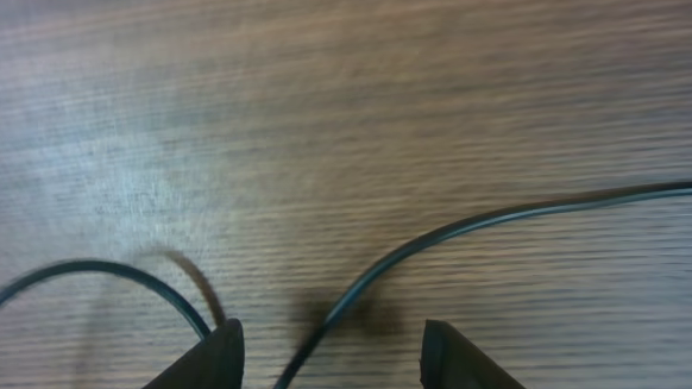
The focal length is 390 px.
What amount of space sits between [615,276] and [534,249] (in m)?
0.022

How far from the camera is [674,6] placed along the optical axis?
0.105 meters

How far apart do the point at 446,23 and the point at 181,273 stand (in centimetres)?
10.7

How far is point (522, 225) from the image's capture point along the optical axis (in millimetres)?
108

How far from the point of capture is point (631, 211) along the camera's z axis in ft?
0.345

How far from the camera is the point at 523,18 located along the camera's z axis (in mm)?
108

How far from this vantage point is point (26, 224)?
0.121 metres

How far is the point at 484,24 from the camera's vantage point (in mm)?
109

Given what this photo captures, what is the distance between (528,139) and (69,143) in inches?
5.47

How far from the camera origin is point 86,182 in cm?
11.9

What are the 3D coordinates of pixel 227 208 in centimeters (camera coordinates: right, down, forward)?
(-3.5, 0.4, 11.5)

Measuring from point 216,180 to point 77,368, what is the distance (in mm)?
75

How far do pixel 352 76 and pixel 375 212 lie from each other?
0.040 meters

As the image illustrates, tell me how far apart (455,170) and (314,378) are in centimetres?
7.3

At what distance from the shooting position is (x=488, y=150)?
0.109 meters

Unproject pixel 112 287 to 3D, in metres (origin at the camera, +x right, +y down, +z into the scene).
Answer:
(-0.073, 0.029, 0.118)

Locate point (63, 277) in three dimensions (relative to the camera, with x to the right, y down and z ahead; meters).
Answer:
(-0.090, 0.026, 0.119)

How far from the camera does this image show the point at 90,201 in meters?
0.119
